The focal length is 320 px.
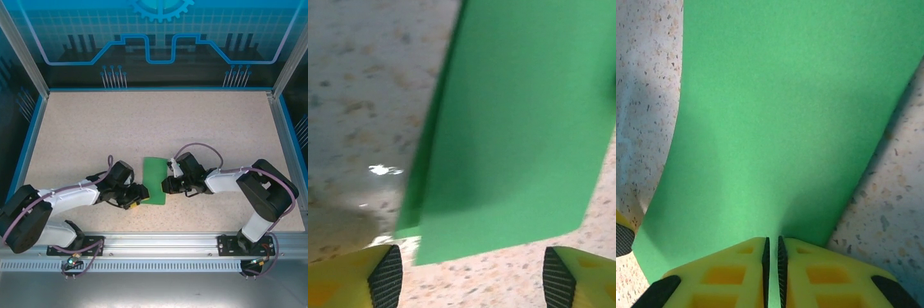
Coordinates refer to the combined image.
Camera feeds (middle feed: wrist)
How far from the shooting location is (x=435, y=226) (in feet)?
0.358

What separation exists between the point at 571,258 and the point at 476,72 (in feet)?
0.178

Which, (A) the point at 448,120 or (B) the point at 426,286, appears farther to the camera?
(B) the point at 426,286

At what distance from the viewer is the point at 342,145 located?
0.248ft

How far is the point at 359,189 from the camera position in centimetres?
8.4

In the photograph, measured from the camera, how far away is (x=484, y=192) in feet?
0.380

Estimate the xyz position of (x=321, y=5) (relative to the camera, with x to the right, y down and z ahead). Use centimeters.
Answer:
(-2.7, -2.8, 5.9)

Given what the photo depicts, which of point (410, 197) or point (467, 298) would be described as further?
point (467, 298)

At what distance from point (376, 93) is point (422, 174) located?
0.097ft

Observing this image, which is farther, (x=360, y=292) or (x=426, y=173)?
(x=426, y=173)

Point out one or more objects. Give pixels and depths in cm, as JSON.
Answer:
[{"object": "narrow two-layer strip", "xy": [533, 94], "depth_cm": 10.6}]

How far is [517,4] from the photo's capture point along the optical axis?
85 millimetres

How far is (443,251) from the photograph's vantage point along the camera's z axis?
4.66 inches

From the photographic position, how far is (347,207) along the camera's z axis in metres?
0.085

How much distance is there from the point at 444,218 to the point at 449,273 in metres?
0.031

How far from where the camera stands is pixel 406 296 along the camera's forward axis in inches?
4.68

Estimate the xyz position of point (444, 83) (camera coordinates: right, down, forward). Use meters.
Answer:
(-0.005, -0.019, 0.083)

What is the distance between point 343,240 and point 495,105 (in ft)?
0.193
